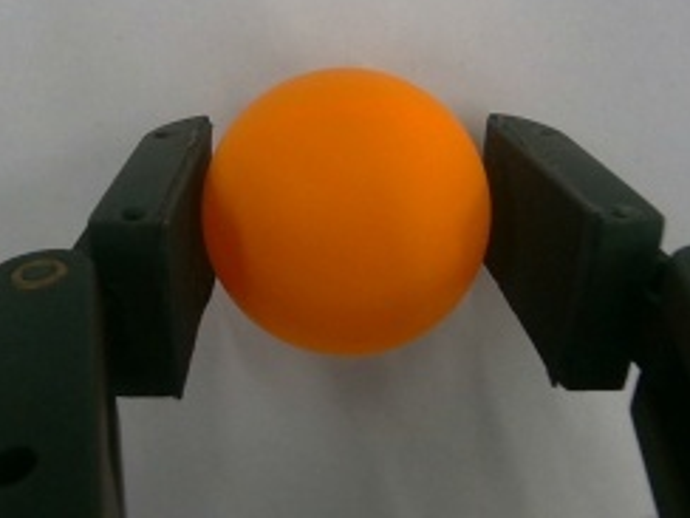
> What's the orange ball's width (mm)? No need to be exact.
37 mm.
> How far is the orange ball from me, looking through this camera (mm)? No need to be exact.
74 mm.
